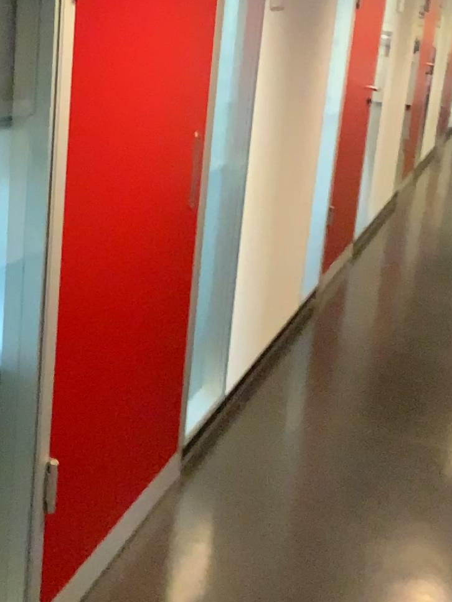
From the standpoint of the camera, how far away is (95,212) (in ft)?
7.34

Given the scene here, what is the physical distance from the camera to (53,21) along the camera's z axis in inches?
73.3

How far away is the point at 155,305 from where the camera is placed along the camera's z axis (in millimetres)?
2772

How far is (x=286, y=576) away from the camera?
2768 millimetres

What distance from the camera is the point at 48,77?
1.89 metres

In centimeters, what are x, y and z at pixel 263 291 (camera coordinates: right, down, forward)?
(15, -4, 404)

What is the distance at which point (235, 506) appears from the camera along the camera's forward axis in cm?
311

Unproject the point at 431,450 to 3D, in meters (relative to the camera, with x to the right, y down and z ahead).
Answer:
(0.73, 0.53, 3.63)

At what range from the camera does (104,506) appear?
2.63 m

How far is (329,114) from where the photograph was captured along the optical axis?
15.4 feet

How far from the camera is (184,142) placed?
2.76 m
